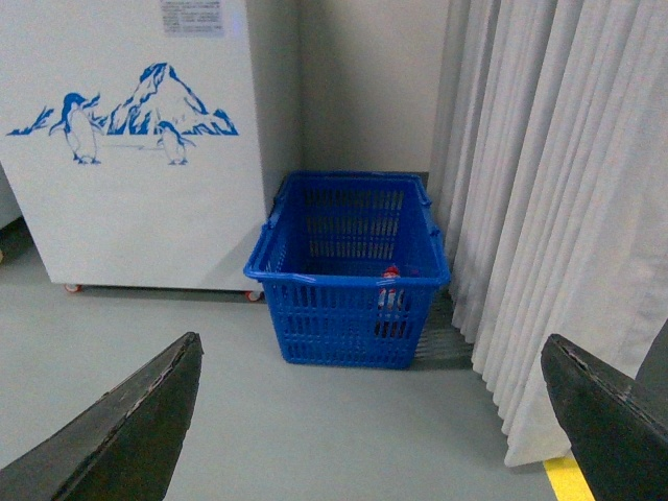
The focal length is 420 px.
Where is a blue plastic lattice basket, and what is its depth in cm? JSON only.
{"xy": [334, 325], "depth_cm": 74.9}
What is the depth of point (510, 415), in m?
0.635
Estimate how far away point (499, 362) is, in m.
0.672
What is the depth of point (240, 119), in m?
0.706
